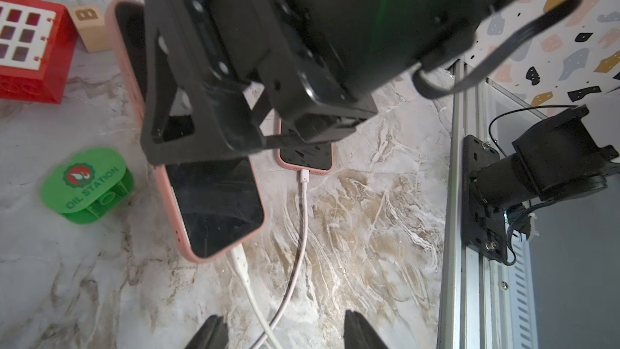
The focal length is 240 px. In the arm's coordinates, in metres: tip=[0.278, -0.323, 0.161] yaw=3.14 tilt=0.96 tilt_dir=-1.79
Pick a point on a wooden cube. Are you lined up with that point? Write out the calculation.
Wooden cube: at (87, 15)
Going straight down, the gripper lands at: (239, 321)
Offset right in the picture ≈ -0.187 m
Offset up in the picture ≈ 0.274 m
Picture right, in the arm's axes = (cos(yaw), sin(yaw)) = (cos(3.14), sin(3.14)) = (-1.000, 0.002)
Picture up, in the arm's axes = (-sin(yaw), cos(yaw)) = (-0.002, -1.000)
Move = offset right × picture right + offset up × picture up = -0.187 × (-1.000, 0.002) + 0.274 × (-0.002, -1.000) = (0.186, -0.274) m
Target = tip + move = (0.278, -0.323) + (0.186, -0.274) = (0.464, -0.597) m
Length of the move = √(0.186² + (-0.274)²) = 0.331 m
Lined up (within 0.02 m)? 0.331 ≥ 0.02, so no
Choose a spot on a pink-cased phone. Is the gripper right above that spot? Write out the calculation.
Pink-cased phone: at (116, 39)
Going straight down, the gripper lands at: (239, 321)
Offset right in the picture ≈ -0.096 m
Offset up in the picture ≈ 0.133 m
Picture right, in the arm's axes = (cos(yaw), sin(yaw)) = (cos(3.14), sin(3.14)) = (-1.000, 0.002)
Picture up, in the arm's axes = (-sin(yaw), cos(yaw)) = (-0.002, -1.000)
Move = offset right × picture right + offset up × picture up = -0.096 × (-1.000, 0.002) + 0.133 × (-0.002, -1.000) = (0.096, -0.133) m
Target = tip + move = (0.278, -0.323) + (0.096, -0.133) = (0.374, -0.456) m
Length of the move = √(0.096² + (-0.133)²) = 0.164 m
Lined up (within 0.02 m)? 0.164 ≥ 0.02, so no
